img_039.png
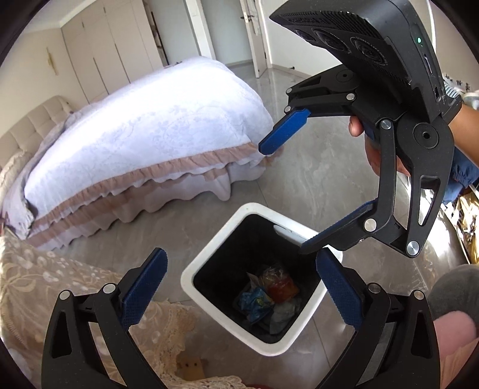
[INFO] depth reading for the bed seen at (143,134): 0.487 m
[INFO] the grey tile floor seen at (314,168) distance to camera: 0.782 m
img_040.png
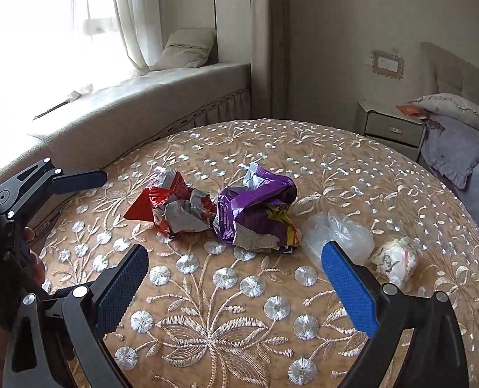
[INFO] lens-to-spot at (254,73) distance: 1.015 m
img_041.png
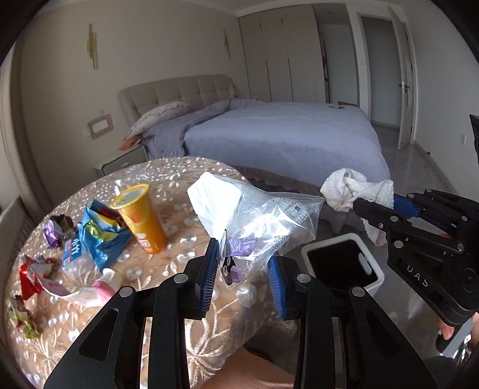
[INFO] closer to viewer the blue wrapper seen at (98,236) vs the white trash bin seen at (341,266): The blue wrapper
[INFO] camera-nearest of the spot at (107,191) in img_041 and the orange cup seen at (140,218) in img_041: The orange cup seen at (140,218) in img_041
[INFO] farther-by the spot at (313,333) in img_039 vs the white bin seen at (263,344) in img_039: 0.187 m
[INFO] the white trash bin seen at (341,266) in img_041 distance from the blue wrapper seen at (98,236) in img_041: 0.558 m
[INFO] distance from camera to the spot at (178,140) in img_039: 0.516 m
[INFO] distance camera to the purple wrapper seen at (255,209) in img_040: 0.207 m
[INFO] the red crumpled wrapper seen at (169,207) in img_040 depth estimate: 0.221 m
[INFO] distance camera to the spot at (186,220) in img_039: 0.726 m
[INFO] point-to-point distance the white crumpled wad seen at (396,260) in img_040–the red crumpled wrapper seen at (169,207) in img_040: 0.242 m
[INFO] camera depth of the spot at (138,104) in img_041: 1.503 m
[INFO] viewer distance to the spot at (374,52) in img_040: 1.094 m
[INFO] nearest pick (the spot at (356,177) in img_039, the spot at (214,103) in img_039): The spot at (214,103) in img_039
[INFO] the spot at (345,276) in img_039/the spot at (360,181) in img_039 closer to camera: The spot at (345,276) in img_039
